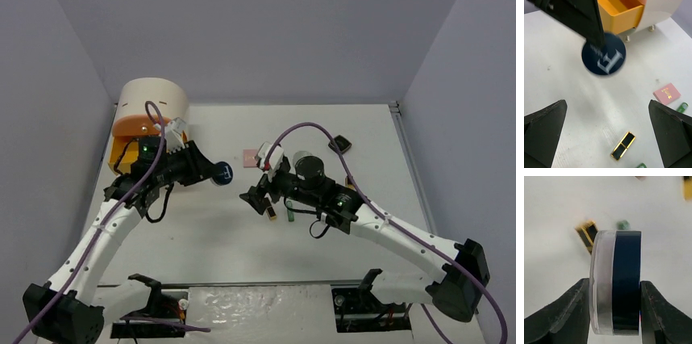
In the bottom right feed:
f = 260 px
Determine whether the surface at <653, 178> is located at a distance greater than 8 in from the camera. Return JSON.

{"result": true}

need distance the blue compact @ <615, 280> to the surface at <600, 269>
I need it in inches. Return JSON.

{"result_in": 0.4}

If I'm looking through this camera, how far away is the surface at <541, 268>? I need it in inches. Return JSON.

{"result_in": 14.5}

